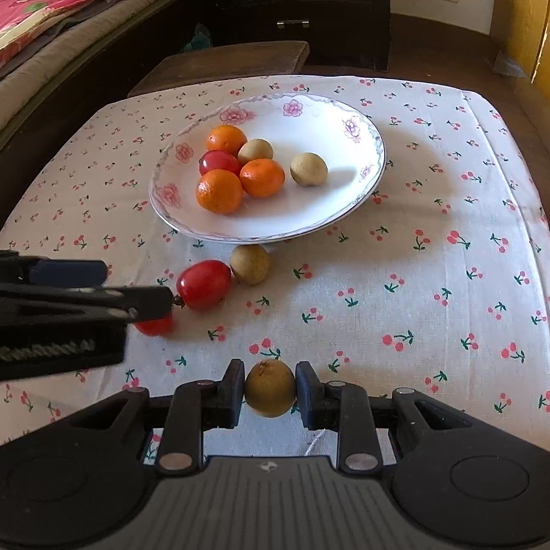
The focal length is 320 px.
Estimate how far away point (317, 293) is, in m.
0.20
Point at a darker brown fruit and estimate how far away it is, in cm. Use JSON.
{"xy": [269, 386], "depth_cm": 12.5}
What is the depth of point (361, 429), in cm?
7.0
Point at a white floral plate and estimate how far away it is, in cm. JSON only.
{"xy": [308, 212], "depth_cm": 22.4}
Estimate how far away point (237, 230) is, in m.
0.23
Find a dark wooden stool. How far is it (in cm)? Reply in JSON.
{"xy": [223, 64], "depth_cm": 40.0}
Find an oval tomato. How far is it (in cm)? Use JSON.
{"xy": [204, 284], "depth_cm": 19.6}
